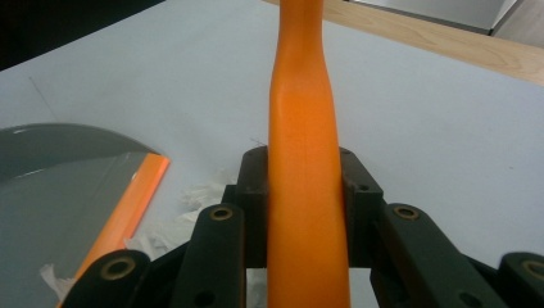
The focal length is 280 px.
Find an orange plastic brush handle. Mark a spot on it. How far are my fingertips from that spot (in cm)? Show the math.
Where the fingertips would meet: pixel (293, 170), depth ~ 11.2 cm
Orange plastic brush handle: pixel (308, 276), depth ~ 7.2 cm
Forward = object depth - fingertip depth = 7.2 - 11.2 = -4.0 cm
Right of the fingertips ~ 0.1 cm
Down from the fingertips ~ 2.5 cm
Total distance = sqrt(forward**2 + right**2 + down**2) = sqrt((-4.0)**2 + 0.1**2 + 2.5**2) = 4.7 cm
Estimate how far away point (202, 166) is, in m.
0.21
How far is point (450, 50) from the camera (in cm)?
30.4
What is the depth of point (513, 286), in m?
0.05
